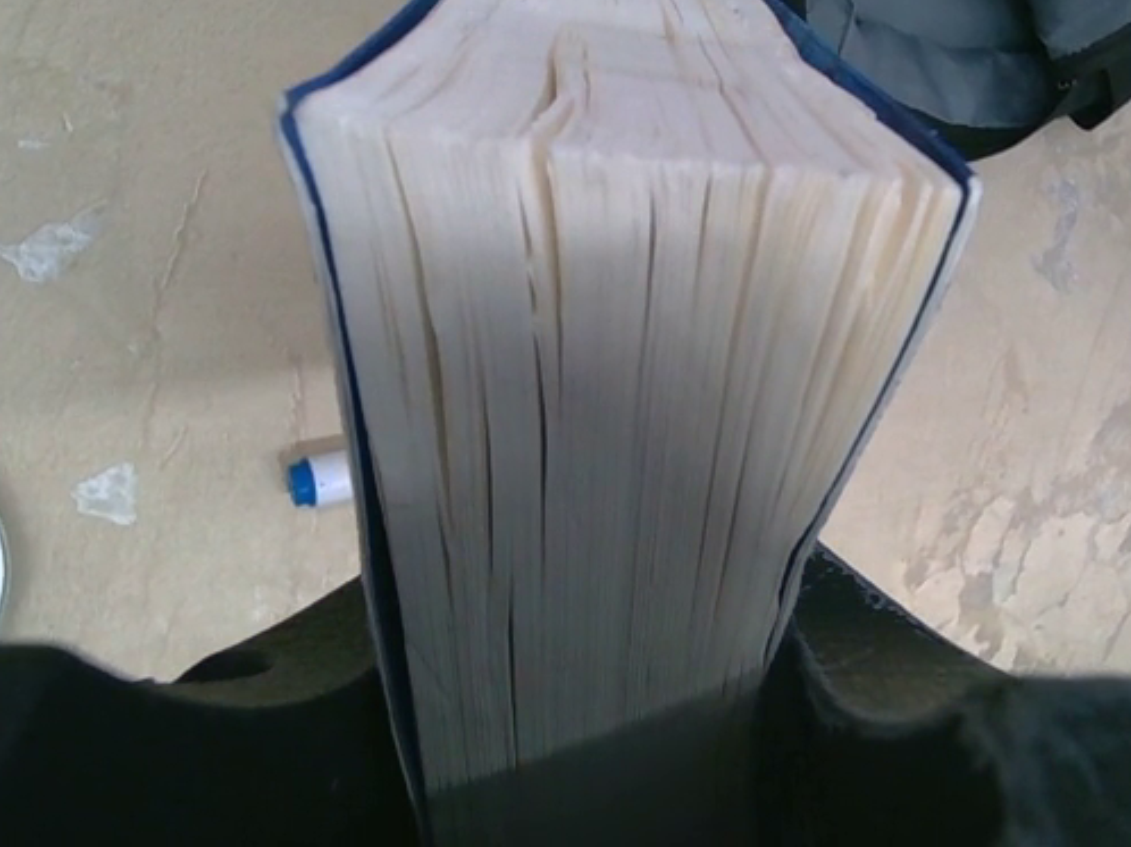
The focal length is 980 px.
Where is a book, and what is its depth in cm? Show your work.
Position in the image: (637, 214)
Edges: (338, 367), (957, 252)
Apparent size = √((957 - 338)² + (367 - 252)²) = 630 px
Physical size ≈ 4.0 cm
Depth = focal length × physical size / apparent size = 980 × 4.0 / 630 = 6.2 cm
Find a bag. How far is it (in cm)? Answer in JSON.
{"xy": [1011, 14], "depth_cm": 43.9}
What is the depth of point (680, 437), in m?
0.063
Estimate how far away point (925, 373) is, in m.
0.447
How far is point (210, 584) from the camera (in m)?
0.288
